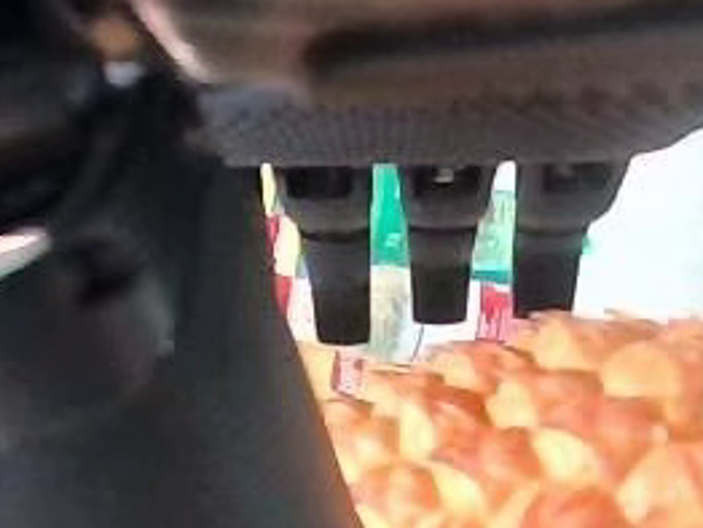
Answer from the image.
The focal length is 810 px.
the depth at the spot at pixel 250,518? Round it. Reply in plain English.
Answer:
Its depth is about 6 cm.
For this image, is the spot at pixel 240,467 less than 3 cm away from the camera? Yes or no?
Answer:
no
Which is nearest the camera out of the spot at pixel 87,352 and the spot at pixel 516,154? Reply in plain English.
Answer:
Going with the spot at pixel 87,352.
